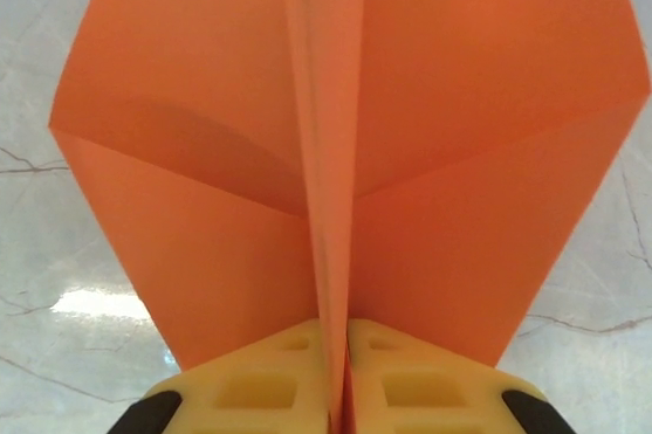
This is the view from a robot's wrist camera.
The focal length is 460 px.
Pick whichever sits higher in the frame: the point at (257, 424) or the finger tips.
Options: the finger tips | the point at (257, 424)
the finger tips

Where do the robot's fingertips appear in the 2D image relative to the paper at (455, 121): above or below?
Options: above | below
below

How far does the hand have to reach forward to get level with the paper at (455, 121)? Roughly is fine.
12 millimeters.

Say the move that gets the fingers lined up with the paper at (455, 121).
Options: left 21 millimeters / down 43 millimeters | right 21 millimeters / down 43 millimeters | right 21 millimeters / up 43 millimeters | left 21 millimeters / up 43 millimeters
right 21 millimeters / up 43 millimeters

